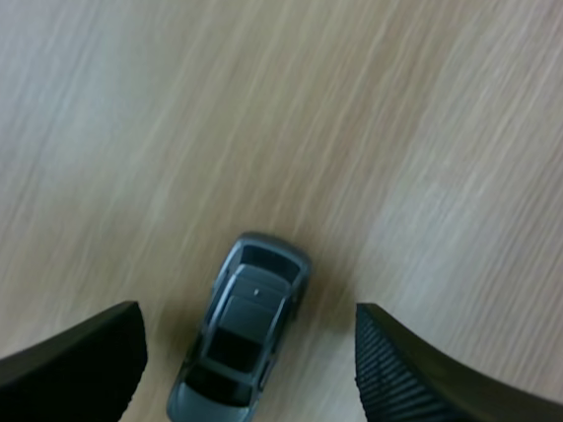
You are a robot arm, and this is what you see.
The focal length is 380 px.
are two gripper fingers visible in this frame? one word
Yes
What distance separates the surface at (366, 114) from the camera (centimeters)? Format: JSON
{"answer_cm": 12.4}
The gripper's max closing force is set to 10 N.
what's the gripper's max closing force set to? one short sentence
The gripper's max closing force is set to 10 N.
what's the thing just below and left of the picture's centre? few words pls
a small grey toy car
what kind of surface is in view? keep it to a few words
a light wood-grain surface
